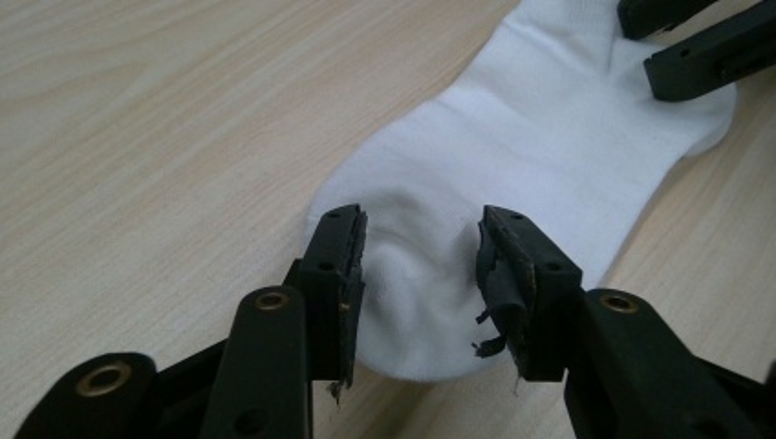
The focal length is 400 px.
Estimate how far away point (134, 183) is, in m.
0.133
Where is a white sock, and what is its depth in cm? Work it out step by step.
Pixel: (546, 139)
Edges: (434, 97), (597, 280)
Size in the image = sqrt((597 - 434)^2 + (280 - 97)^2) = 245 px
Physical size: about 8.3 cm
Depth = focal length * physical size / size in the image = 400 * 8.3 / 245 = 13.6 cm
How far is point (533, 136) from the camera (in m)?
0.140
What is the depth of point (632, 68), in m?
0.162
